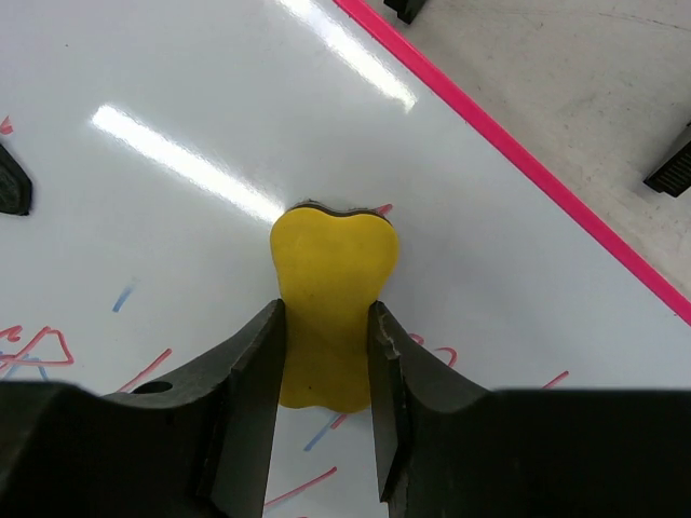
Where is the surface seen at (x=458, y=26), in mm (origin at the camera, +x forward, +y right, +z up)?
(208, 56, 119)

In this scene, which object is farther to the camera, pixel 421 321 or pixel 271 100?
pixel 421 321

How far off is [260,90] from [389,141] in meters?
0.045

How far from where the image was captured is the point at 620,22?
0.606 feet

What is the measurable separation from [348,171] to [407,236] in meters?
0.032

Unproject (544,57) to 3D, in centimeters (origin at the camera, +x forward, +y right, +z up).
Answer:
(19.5, 9.3, 9.7)

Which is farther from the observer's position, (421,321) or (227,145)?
(421,321)

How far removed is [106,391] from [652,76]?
26.6cm

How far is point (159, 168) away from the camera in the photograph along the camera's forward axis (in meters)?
0.142

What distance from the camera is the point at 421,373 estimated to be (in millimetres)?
85

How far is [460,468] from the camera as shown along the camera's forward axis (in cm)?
4.8

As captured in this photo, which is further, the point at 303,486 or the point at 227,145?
the point at 303,486

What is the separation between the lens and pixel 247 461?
0.092 meters

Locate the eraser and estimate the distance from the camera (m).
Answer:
(333, 276), 0.132 m

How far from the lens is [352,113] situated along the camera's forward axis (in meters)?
0.140

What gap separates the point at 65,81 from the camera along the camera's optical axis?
135 mm

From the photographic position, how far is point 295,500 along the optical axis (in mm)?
179

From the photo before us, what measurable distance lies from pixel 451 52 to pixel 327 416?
0.182 meters
